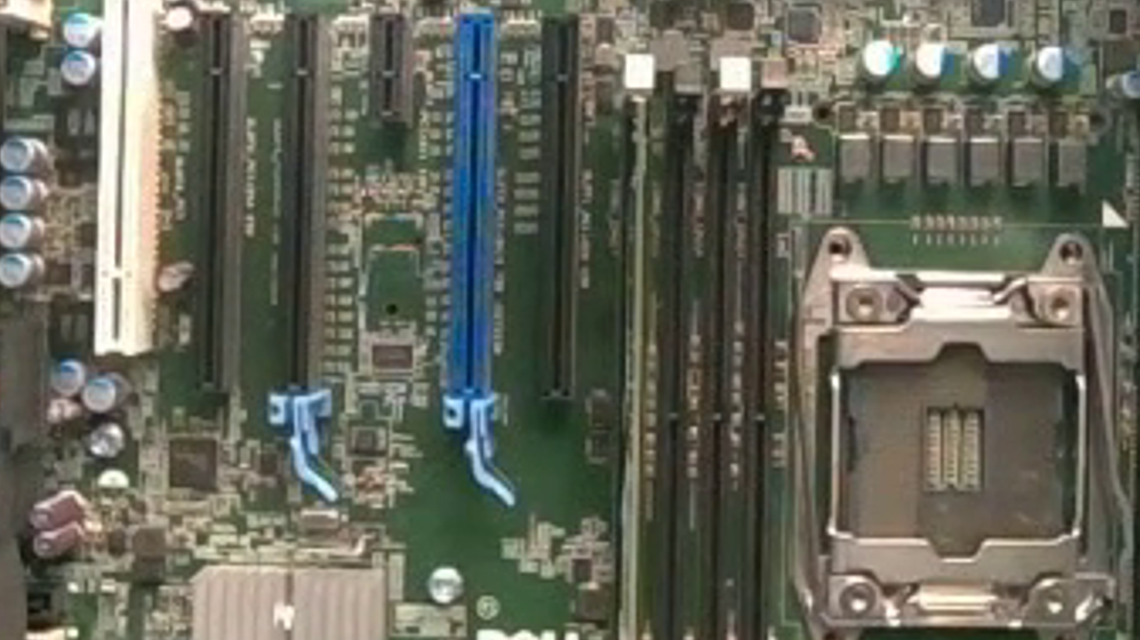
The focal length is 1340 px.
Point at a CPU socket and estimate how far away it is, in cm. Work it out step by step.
Pixel: (959, 499)
Endpoints: (954, 626), (960, 271)
Size in pixels = sqrt((960 - 954)**2 + (626 - 271)**2) = 355 px
Actual size ~ 8.4 cm
Distance = focal length * actual size / size in pixels = 1340 * 8.4 / 355 = 31.7 cm
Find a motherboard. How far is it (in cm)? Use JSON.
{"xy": [613, 279], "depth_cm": 32.1}
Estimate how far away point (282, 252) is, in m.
0.318
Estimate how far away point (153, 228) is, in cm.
31.9
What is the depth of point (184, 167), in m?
0.322
